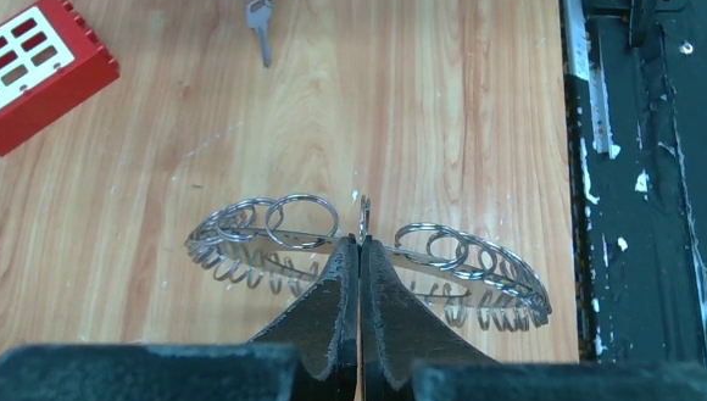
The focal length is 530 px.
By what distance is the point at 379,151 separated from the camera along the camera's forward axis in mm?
347

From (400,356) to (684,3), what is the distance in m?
0.402

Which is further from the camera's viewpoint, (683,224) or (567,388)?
(683,224)

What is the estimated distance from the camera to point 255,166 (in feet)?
1.141

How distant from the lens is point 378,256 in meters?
0.129

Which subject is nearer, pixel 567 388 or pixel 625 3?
pixel 567 388

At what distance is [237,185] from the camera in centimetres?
34.4

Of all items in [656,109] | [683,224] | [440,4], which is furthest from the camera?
[440,4]

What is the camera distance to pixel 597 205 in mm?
330

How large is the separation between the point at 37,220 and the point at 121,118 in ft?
0.278

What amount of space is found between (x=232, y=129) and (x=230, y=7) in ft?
0.323

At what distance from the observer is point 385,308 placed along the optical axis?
96 mm

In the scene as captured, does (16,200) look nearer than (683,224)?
No

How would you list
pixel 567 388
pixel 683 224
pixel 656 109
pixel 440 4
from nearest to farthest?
1. pixel 567 388
2. pixel 683 224
3. pixel 656 109
4. pixel 440 4

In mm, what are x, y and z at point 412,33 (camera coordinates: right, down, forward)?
(42, -119, 372)

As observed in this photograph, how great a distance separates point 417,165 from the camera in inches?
13.50

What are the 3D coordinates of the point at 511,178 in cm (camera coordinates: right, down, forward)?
(10.2, -1.4, 33.7)

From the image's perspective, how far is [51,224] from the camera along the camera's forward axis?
1.123 feet

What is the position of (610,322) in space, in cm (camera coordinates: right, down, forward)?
(15.2, 7.2, 30.9)

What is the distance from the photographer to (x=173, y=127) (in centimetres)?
35.9

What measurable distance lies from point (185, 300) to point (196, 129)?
0.114m

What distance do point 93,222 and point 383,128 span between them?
198 mm

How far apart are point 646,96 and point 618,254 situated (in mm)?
113
